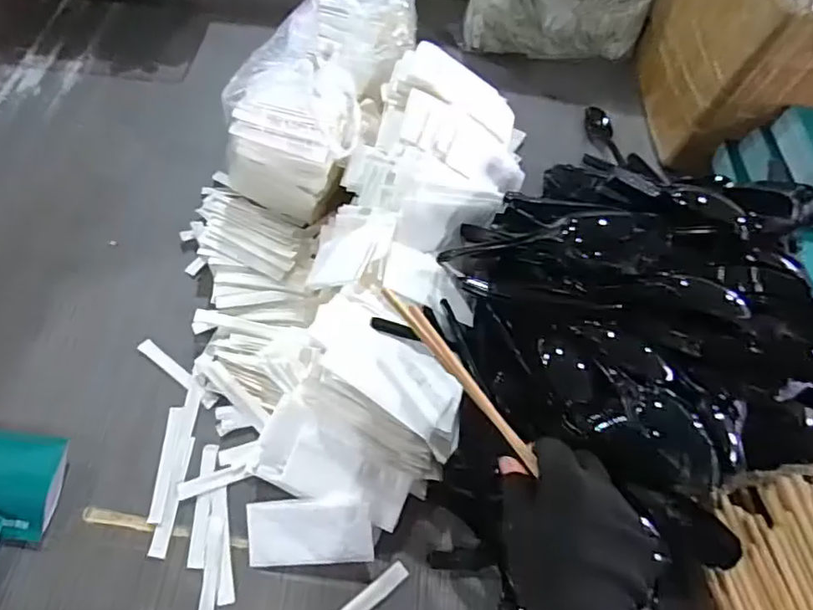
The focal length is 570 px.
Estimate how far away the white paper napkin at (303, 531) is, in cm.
43.4
